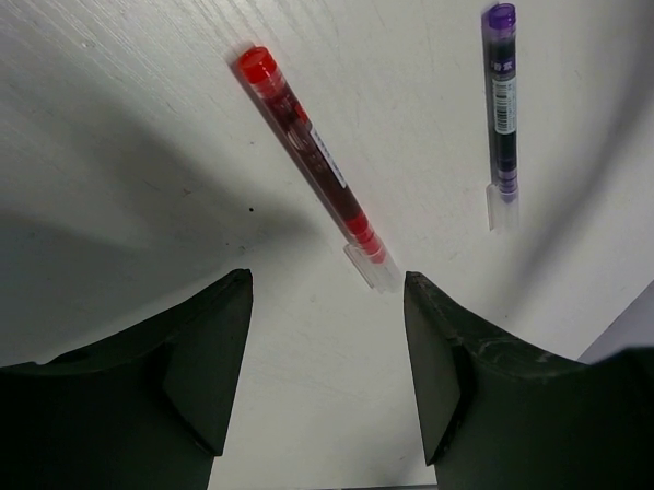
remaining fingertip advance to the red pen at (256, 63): 0.9in
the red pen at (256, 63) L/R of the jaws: left
